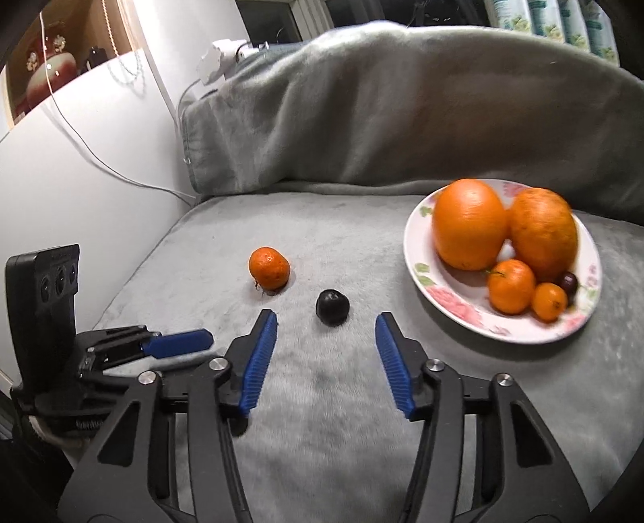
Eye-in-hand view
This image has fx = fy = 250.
[request] How far from the camera would you say pixel (316,66) is in centimeters? Roughly is fine. Write numbers in words.
[reply] Twenty-two centimetres.
[request] Quick check: how far is pixel (250,284) from pixel (275,148) in centimeters? Roughly is fine. Write numbers in words.
[reply] Nineteen centimetres.
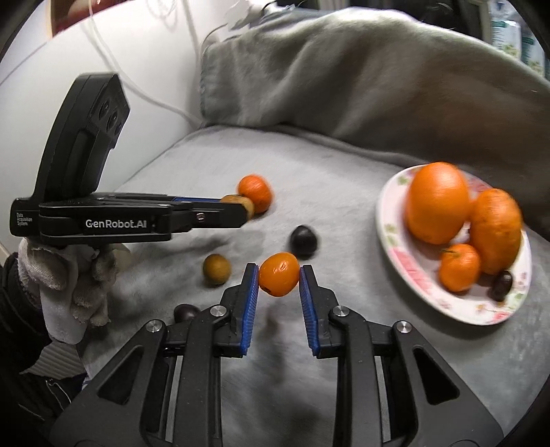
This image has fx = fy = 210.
[request] How far from the camera would you say pixel (420,279) is in centimeters? Roughly is fine. Write numbers in words.
[reply] Twelve centimetres.
[request] Quick check: how far is pixel (204,313) from pixel (135,220) in centimeters? Roughly is fine. Write numbers in words.
[reply] Six centimetres.
